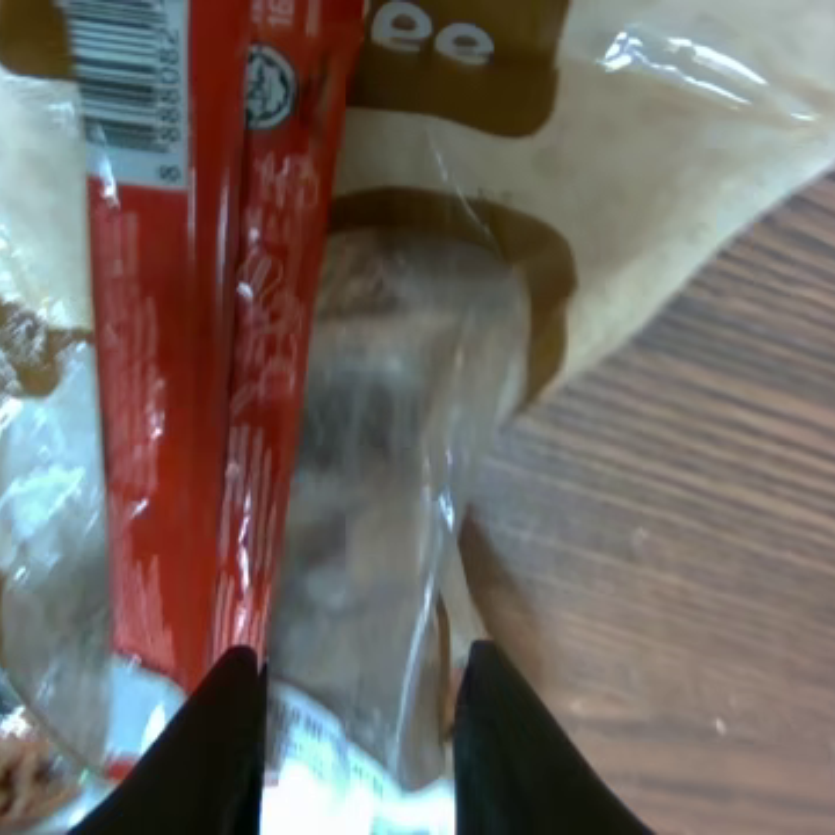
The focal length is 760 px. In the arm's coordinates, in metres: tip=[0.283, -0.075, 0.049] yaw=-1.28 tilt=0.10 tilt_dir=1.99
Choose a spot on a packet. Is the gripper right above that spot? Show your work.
Packet: at (205, 349)
Going straight down, the gripper lands at: (360, 549)
Gap right in the image ~ -0.020 m
Gap up in the image ~ 0.037 m
Image right, in the arm's axes = (cos(yaw), sin(yaw)) = (cos(-1.28), sin(-1.28)) = (0.287, -0.958)
Image up, in the arm's axes = (-sin(yaw), cos(yaw)) = (0.958, 0.287)
Move = gap right * image right + gap up * image up = -0.020 * (0.287, -0.958) + 0.037 * (0.958, 0.287) = (0.030, 0.030) m
Goal = tip + move = (0.283, -0.075) + (0.030, 0.030) = (0.313, -0.045) m
Length of the move = sqrt(0.030**2 + 0.030**2) = 0.042 m
Lined up (within 0.02 m)? 0.042 >= 0.02, so no
